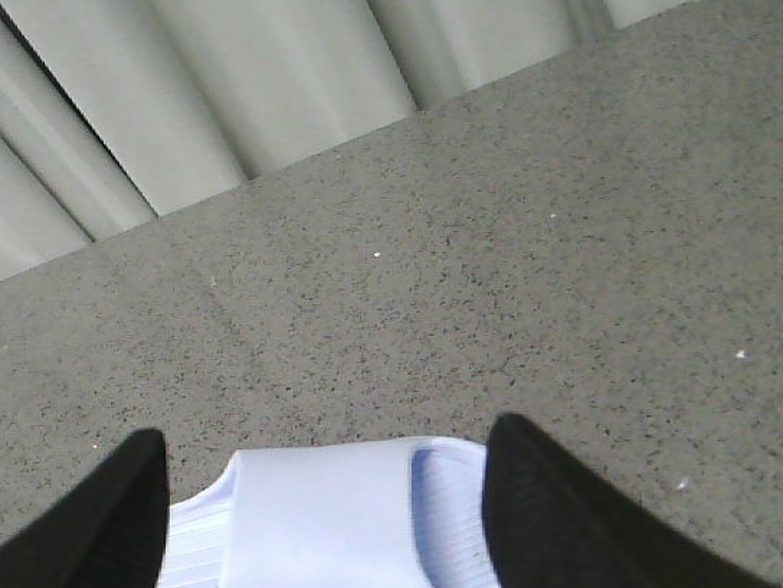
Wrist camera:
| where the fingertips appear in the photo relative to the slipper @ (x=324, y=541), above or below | Above. |
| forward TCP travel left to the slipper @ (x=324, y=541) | 123 mm. |
